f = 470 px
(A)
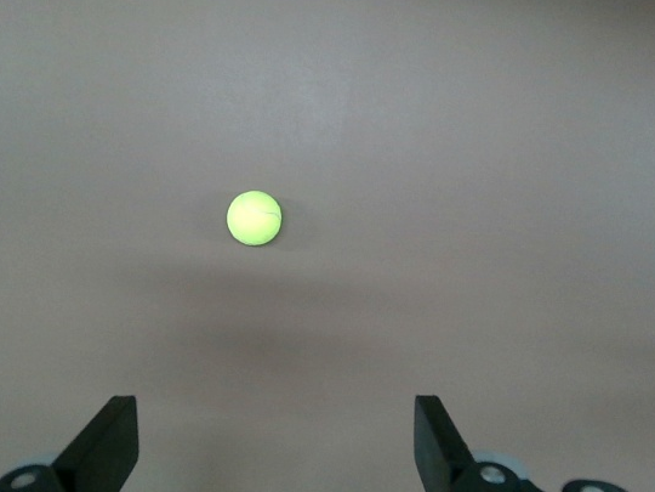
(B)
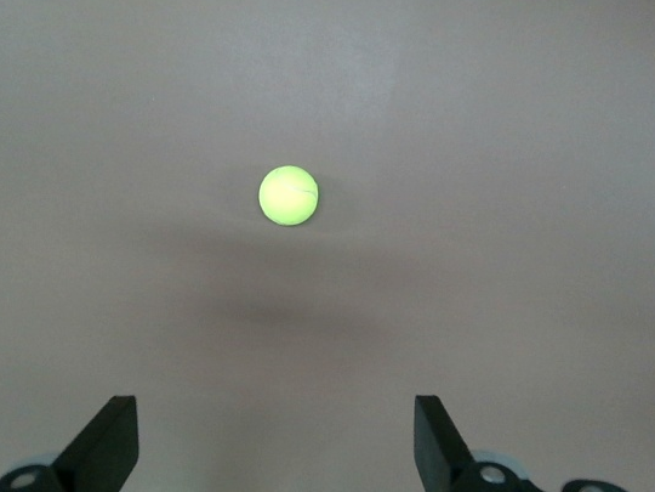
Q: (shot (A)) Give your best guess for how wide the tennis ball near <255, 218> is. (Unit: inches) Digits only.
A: 3
